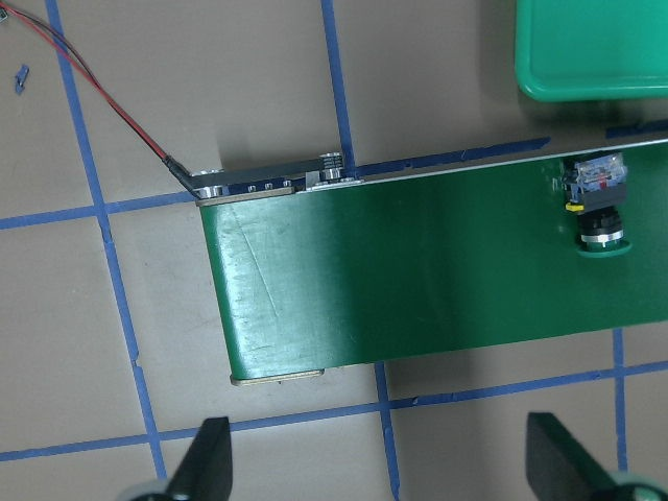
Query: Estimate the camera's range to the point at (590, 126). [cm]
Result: 44.5 cm.
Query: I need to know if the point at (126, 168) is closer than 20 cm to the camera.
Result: No.
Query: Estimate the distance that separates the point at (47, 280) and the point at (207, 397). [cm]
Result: 19.3 cm.
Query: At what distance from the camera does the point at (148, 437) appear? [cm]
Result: 50.0 cm.
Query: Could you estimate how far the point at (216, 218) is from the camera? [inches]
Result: 15.2 in.
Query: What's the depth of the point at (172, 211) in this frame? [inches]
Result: 18.0 in.
